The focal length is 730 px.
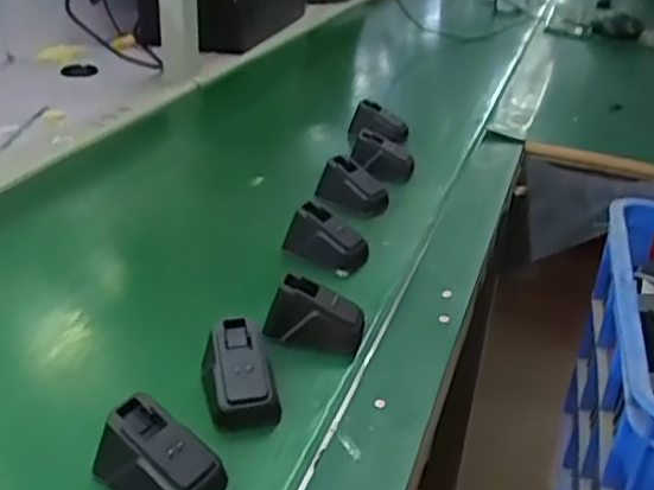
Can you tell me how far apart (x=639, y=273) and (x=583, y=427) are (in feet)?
0.594

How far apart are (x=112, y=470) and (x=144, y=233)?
802 mm

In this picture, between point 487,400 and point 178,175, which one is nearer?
point 178,175

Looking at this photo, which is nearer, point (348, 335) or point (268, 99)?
point (348, 335)

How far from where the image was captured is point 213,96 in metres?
1.047

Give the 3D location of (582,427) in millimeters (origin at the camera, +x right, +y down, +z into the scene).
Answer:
(285, 204, 812)

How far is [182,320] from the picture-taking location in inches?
48.79

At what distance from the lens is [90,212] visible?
1141mm

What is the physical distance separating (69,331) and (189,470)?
38.89 inches

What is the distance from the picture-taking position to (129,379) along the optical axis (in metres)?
1.339

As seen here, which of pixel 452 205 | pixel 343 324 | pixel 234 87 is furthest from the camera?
pixel 234 87

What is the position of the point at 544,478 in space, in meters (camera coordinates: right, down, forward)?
(0.377, 0.406, 1.265)

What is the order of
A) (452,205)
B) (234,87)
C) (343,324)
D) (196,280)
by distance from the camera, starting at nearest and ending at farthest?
(343,324) → (452,205) → (234,87) → (196,280)

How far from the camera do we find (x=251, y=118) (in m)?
1.055

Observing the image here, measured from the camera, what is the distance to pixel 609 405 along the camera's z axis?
0.672 metres

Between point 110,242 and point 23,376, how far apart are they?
35.0 centimetres

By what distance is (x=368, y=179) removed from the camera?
707 millimetres

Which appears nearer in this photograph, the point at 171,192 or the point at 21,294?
the point at 171,192

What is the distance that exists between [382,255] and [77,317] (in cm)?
80.7

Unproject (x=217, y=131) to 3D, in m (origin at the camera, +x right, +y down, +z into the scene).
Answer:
(-0.157, -0.163, 1.042)

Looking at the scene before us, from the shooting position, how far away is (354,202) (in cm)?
70.6

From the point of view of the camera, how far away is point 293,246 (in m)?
0.624

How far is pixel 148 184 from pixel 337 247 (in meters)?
0.564
